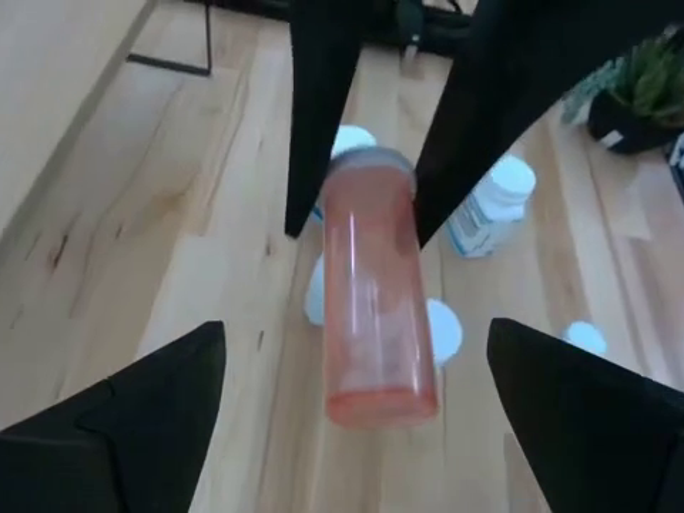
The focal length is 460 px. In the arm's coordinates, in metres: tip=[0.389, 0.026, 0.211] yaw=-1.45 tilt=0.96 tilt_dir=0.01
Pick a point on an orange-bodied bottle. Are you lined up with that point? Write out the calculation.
Orange-bodied bottle: at (378, 356)
Where the gripper would land if it went straight down: (357, 342)
Gap right in the picture ≈ 0.001 m
Gap up in the picture ≈ -0.009 m
Picture right, in the arm's axes = (cos(yaw), sin(yaw)) = (cos(-1.45), sin(-1.45)) = (0.121, -0.993)
Picture up, in the arm's axes = (-sin(yaw), cos(yaw)) = (0.993, 0.121)
Move = gap right × picture right + gap up × picture up = 0.001 × (0.121, -0.993) + (-0.009) × (0.993, 0.121) = (-0.009, -0.002) m
Goal = tip + move = (0.389, 0.026) + (-0.009, -0.002) = (0.380, 0.024) m
Length of the move = √((-0.009)² + (-0.002)²) = 0.009 m
Lined up (within 0.02 m)? 0.009 < 0.02, so yes
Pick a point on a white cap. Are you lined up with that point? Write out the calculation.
White cap: at (442, 318)
Where the gripper would land if it went straight down: (357, 342)
Gap right in the picture ≈ 0.086 m
Gap up in the picture ≈ 0.081 m
Picture right, in the arm's axes = (cos(yaw), sin(yaw)) = (cos(-1.45), sin(-1.45)) = (0.121, -0.993)
Picture up, in the arm's axes = (-sin(yaw), cos(yaw)) = (0.993, 0.121)
Move = gap right × picture right + gap up × picture up = 0.086 × (0.121, -0.993) + 0.081 × (0.993, 0.121) = (0.091, -0.076) m
Goal = tip + move = (0.389, 0.026) + (0.091, -0.076) = (0.480, -0.050) m
Length of the move = √(0.091² + (-0.076)²) = 0.119 m
Lined up (within 0.02 m)? 0.119 ≥ 0.02, so no
